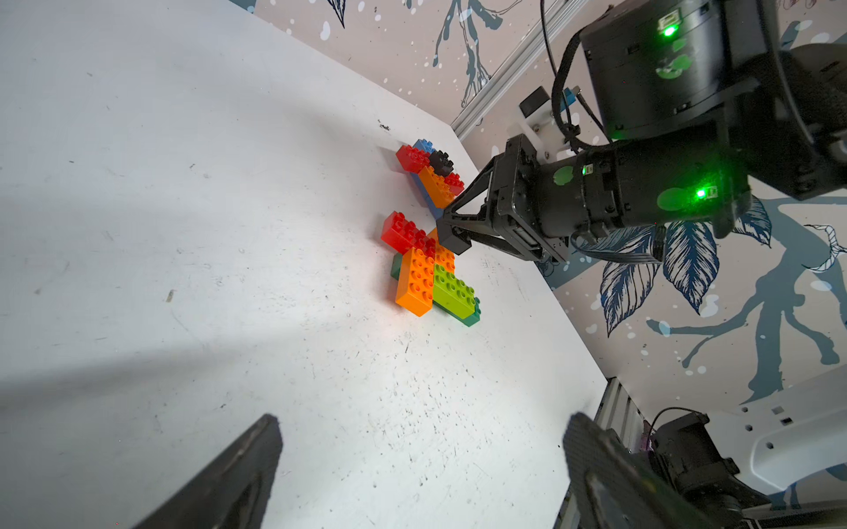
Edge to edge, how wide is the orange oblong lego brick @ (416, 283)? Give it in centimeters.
3.6
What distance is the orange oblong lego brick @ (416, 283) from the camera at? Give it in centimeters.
29.0
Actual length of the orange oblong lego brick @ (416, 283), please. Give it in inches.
2.6
